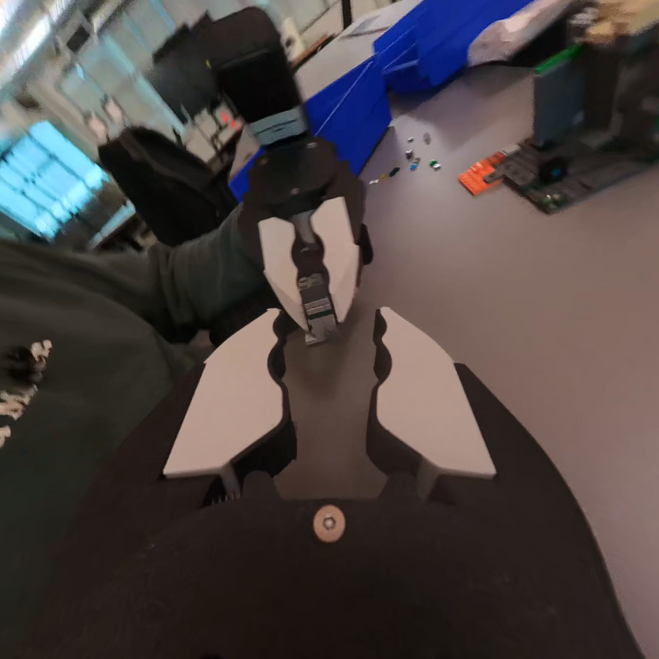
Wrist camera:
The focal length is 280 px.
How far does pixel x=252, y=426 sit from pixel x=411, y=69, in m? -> about 0.698 m
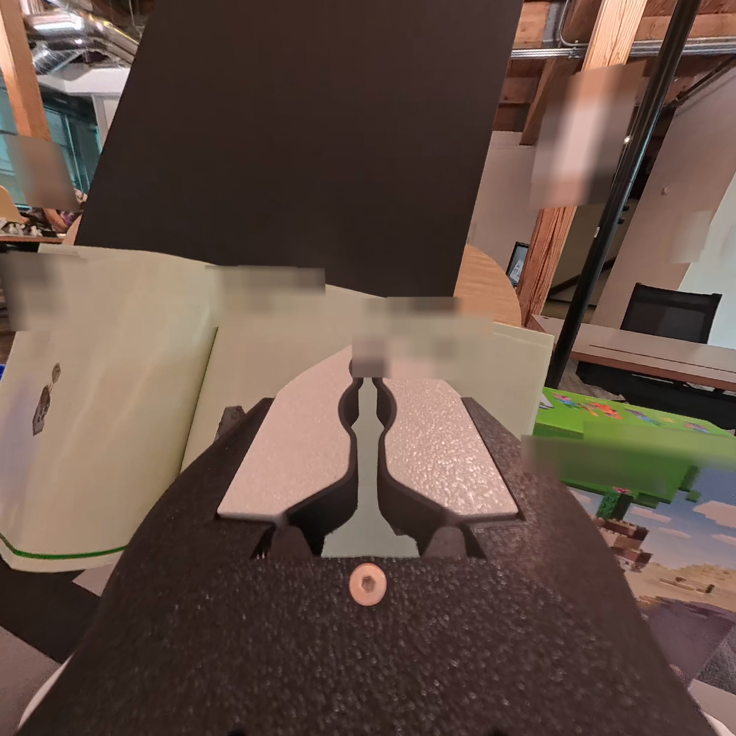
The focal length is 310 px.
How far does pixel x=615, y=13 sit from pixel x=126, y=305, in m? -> about 2.668 m
